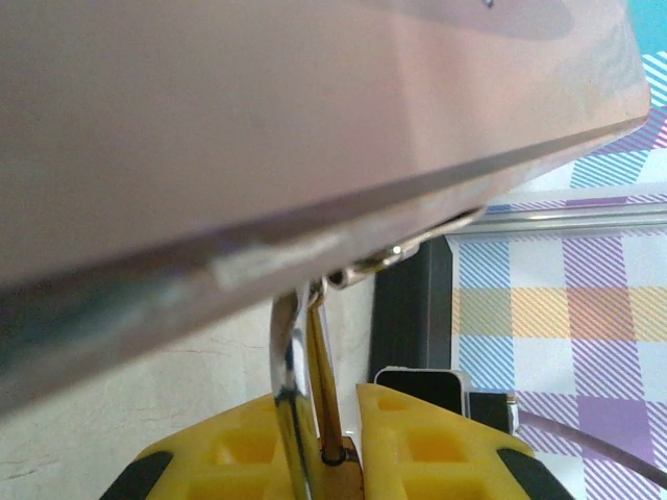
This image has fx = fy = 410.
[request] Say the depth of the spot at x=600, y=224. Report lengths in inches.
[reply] Around 27.1 inches
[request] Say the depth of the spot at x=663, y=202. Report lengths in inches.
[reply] Around 25.7 inches
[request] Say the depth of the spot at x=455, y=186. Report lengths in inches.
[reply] Around 2.4 inches
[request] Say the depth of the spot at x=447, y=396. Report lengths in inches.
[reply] Around 7.4 inches
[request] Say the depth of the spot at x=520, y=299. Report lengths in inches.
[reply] Around 28.1 inches
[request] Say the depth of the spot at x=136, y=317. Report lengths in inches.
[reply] Around 1.4 inches
